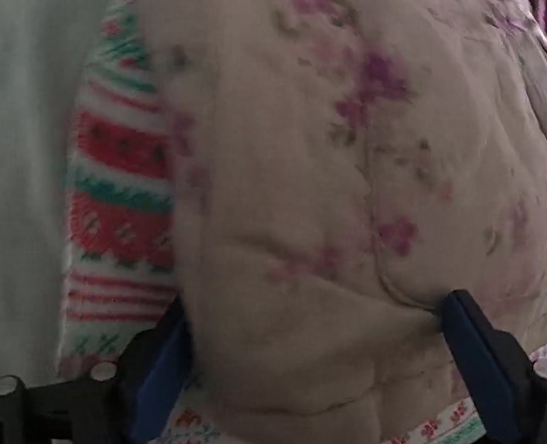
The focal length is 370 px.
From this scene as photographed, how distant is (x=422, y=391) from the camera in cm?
11.1

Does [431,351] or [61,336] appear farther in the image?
[431,351]

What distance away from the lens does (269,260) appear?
0.091 m

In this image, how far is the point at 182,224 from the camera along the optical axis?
3.44 inches

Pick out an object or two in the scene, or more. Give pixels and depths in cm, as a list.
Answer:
- whole floral jacket (339, 111): 10.6 cm

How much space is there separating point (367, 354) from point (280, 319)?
1.22 inches

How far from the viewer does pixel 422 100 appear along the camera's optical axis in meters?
0.117

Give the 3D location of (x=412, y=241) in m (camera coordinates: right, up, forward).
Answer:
(0.044, -0.006, 0.111)

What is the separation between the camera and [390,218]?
11.0 centimetres

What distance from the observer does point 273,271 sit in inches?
3.61

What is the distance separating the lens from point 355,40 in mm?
114

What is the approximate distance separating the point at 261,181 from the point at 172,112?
2.8 cm

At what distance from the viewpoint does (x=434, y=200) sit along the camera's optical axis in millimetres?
114

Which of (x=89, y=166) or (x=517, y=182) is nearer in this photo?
(x=89, y=166)

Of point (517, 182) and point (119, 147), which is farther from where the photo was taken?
point (517, 182)

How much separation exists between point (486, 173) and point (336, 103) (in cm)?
6.7

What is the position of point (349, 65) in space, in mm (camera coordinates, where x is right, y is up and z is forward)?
(24, 51, 111)

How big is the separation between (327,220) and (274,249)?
1.8 cm
